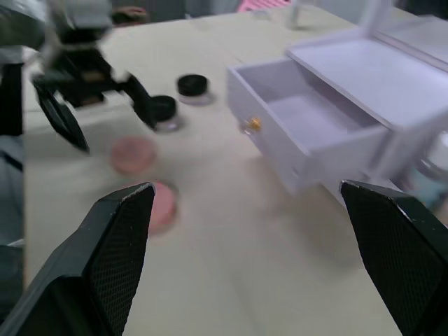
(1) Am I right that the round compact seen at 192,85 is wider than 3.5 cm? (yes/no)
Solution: yes
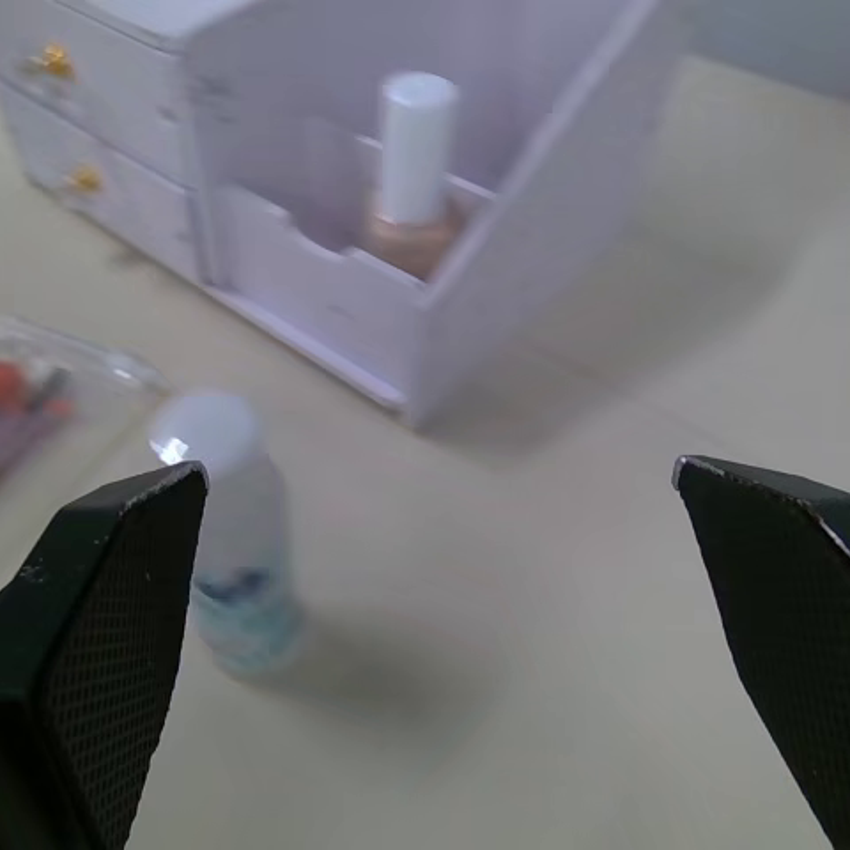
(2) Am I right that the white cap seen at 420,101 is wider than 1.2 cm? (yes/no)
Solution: yes
